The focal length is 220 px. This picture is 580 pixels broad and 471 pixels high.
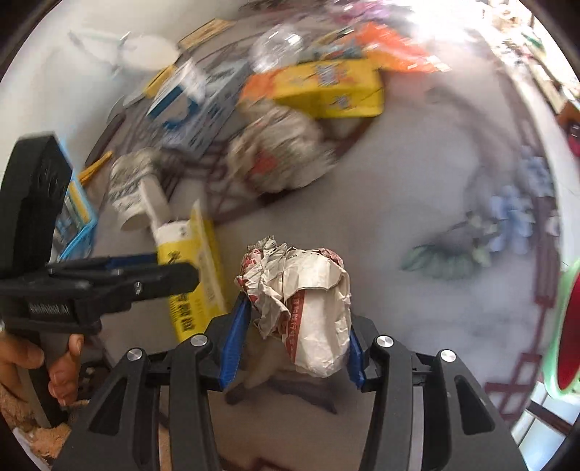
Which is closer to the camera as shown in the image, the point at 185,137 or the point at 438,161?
the point at 438,161

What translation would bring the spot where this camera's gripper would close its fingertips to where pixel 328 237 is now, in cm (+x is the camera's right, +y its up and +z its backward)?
(2.7, 4.2, -3.3)

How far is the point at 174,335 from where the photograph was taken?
18.1 centimetres

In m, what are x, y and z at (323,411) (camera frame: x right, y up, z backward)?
(0.025, -0.124, -0.131)

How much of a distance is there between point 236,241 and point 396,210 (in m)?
0.130

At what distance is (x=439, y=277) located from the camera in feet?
0.433

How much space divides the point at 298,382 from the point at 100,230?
36.5 centimetres

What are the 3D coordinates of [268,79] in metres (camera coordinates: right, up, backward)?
(-0.021, 0.164, -0.177)

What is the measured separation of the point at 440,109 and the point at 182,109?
267 mm

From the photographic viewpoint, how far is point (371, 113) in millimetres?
175

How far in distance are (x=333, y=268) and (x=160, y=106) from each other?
225mm

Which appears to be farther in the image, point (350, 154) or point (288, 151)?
point (350, 154)

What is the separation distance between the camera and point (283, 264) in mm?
103

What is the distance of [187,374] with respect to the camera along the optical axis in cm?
5.7

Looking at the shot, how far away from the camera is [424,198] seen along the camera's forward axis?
148 mm

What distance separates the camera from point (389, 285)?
0.142 meters

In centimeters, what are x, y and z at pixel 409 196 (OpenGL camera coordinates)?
(9.2, 3.7, -15.2)

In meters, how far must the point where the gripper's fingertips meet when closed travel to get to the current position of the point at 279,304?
0.047

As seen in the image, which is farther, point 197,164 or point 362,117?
point 197,164

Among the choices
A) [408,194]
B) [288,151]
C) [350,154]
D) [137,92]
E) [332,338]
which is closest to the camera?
[332,338]

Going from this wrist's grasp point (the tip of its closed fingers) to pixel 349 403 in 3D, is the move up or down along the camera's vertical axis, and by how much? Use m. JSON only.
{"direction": "down", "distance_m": 0.079}

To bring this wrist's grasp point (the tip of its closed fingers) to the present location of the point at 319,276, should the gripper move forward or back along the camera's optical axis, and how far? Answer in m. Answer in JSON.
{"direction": "back", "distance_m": 0.039}

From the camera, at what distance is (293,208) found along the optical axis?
17.6 cm

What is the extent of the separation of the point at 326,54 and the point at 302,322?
0.875ft

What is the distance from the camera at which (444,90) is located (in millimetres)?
162

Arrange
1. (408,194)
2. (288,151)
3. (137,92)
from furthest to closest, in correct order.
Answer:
(137,92) > (408,194) > (288,151)

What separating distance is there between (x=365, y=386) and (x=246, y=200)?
0.168 m
